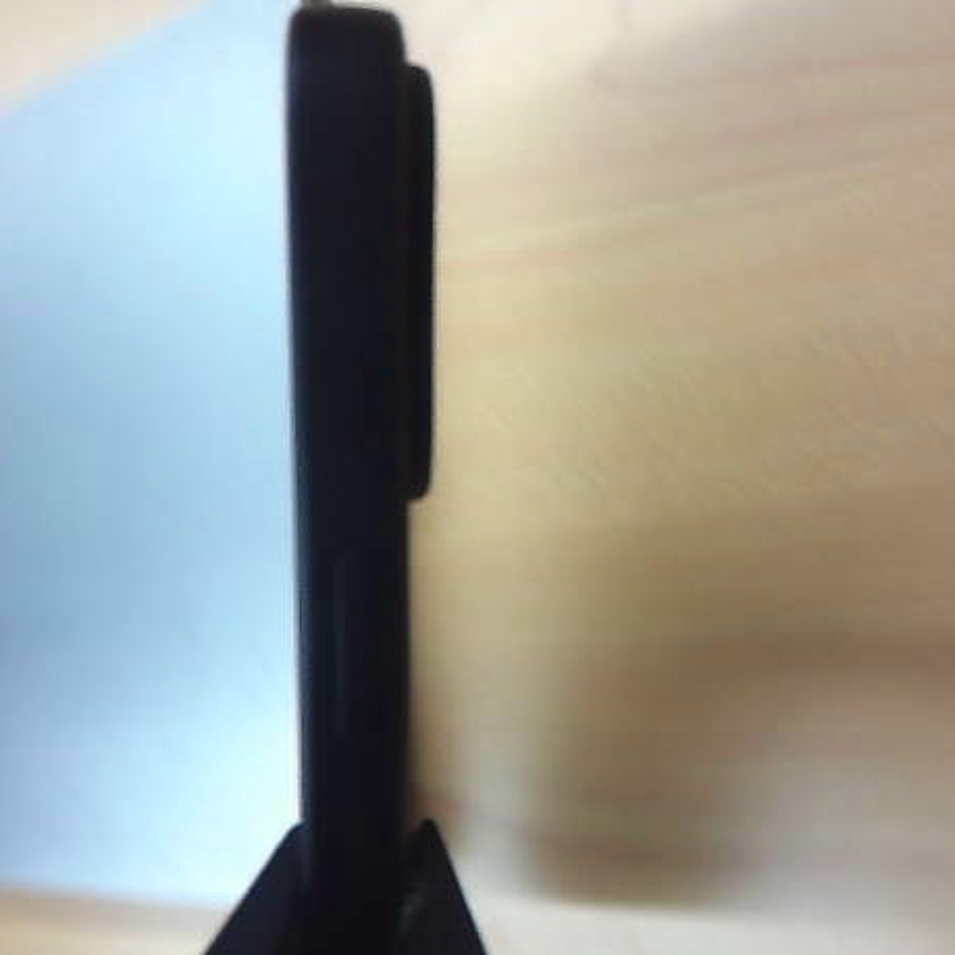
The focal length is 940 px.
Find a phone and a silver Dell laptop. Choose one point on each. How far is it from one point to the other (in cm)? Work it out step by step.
Phone: at (358, 105), depth ~ 7.4 cm
Silver Dell laptop: at (40, 477), depth ~ 26.2 cm
Offset in the image plane ~ 11.0 cm
Depth offset = 26.2 - 7.4 = 18.8 cm
Distance = sqrt(offset in the image plane**2 + depth offset**2) = sqrt(11.0**2 + 18.8**2) = 21.8 cm
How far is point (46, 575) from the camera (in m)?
0.258
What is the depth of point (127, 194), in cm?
25.1
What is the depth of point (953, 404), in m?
0.168
